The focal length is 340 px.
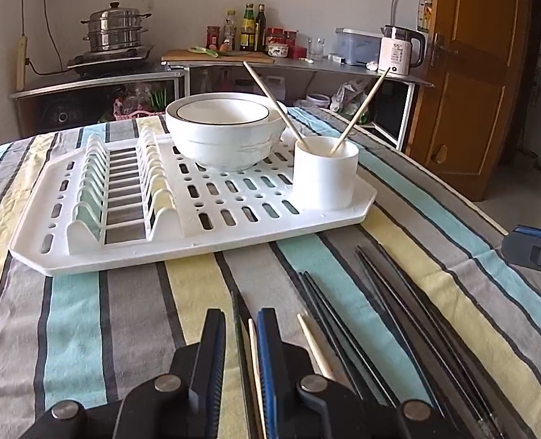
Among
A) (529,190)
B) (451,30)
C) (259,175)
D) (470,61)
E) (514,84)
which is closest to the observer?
(259,175)

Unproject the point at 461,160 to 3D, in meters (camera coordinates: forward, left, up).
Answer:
(1.786, -1.168, 0.364)

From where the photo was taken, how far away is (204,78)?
4.805 feet

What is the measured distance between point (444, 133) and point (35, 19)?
84.14 inches

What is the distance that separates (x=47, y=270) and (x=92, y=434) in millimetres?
222

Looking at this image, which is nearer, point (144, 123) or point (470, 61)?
point (144, 123)

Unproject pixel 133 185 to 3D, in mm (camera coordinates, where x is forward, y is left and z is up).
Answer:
(373, 162, 41)

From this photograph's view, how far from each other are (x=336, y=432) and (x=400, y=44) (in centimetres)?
154.3

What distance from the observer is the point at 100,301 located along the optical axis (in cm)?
23.1

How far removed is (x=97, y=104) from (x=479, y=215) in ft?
4.658

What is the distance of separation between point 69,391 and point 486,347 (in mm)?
317

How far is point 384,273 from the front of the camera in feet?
0.957

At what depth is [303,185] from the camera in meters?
0.346

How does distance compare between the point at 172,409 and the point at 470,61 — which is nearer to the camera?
the point at 172,409

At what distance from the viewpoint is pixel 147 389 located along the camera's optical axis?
0.234 ft

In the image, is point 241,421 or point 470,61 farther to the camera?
point 470,61

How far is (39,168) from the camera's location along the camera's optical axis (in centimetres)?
41.2

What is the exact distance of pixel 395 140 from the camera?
1591 mm

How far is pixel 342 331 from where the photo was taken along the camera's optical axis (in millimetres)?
233

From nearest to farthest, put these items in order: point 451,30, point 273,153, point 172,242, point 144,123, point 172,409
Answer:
point 172,409
point 172,242
point 273,153
point 144,123
point 451,30

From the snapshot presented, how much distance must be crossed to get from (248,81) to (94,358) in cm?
158.3

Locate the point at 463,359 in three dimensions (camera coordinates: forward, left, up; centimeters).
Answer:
(21.4, -15.4, -10.7)

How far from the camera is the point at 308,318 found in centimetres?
24.1
